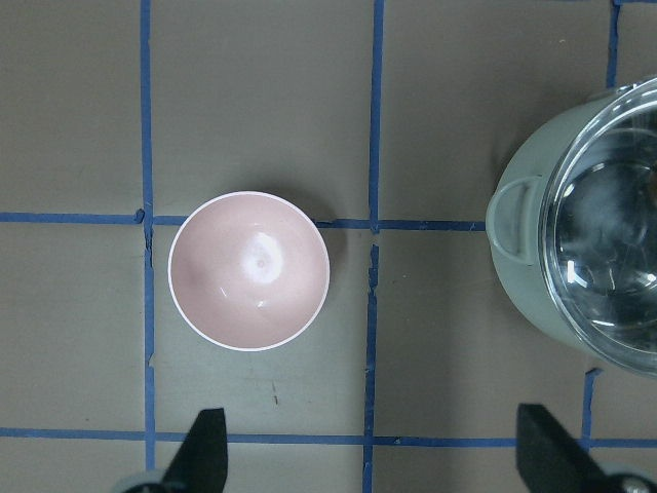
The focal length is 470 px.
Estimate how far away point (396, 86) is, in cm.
48.8
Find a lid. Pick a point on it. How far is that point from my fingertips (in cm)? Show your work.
Where the fingertips would meet: pixel (368, 418), depth ≈ 16.0 cm
Lid: pixel (598, 218), depth ≈ 44.7 cm
Forward = object depth - fingertip depth = 44.7 - 16.0 = 28.7 cm
Right of the fingertips ≈ 23.9 cm
Down from the fingertips ≈ -8.4 cm
Total distance = sqrt(forward^2 + right^2 + down^2) = sqrt(28.7^2 + 23.9^2 + (-8.4)^2) = 38.3 cm
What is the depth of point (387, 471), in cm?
52.5
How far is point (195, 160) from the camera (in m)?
0.49
